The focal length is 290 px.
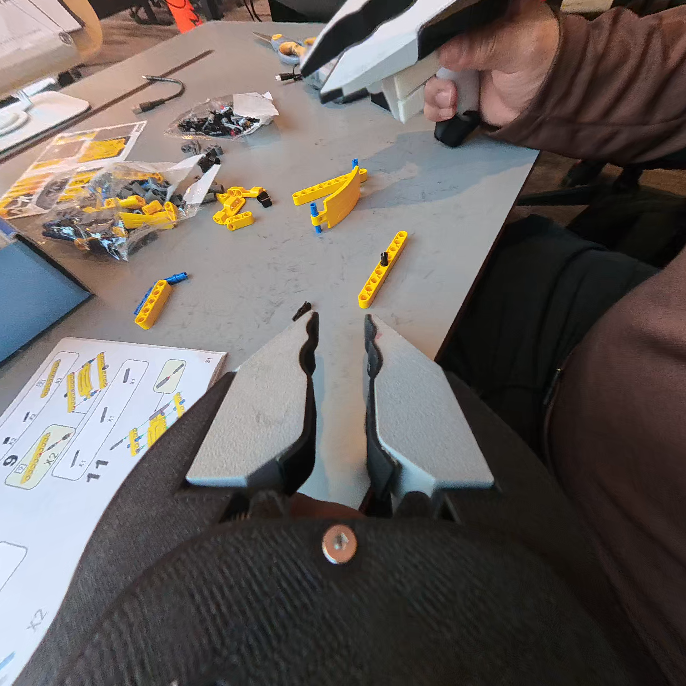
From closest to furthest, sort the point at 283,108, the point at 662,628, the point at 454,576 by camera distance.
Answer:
1. the point at 454,576
2. the point at 662,628
3. the point at 283,108

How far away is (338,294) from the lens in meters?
0.200

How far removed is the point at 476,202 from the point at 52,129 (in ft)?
1.914

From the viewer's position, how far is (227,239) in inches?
9.60

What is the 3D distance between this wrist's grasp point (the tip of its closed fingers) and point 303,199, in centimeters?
15.5

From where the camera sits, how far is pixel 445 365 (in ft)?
0.943

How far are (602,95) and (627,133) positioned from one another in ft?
0.143

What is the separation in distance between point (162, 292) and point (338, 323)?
5.26 inches

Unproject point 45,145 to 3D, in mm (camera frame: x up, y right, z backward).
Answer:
(261, -394, -382)

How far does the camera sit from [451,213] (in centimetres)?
23.0

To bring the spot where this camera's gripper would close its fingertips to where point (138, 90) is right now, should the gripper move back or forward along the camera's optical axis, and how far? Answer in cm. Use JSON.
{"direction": "forward", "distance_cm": 30.5}

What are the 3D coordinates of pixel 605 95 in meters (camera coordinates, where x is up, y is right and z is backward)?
(0.196, 0.207, -0.227)

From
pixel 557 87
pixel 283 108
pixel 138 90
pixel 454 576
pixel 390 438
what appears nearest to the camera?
pixel 454 576

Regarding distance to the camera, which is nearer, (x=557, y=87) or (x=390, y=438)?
(x=390, y=438)

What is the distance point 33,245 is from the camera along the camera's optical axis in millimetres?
184

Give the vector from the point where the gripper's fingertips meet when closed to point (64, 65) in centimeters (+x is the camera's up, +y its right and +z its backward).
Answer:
(34.4, -36.0, -22.0)

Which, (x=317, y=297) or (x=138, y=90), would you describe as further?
(x=138, y=90)

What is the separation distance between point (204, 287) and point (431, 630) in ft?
0.748

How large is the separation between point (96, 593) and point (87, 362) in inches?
7.61

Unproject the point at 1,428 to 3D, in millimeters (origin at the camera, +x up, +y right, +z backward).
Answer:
(-51, -201, -169)

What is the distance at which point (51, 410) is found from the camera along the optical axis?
0.571 ft

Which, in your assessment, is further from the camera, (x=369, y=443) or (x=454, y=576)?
(x=369, y=443)

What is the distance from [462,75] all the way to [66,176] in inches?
16.82

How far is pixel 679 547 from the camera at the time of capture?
13.1 centimetres

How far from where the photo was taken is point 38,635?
4.44 inches

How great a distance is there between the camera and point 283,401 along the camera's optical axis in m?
0.083

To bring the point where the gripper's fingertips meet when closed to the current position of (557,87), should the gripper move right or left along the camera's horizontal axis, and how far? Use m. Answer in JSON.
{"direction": "right", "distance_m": 0.167}
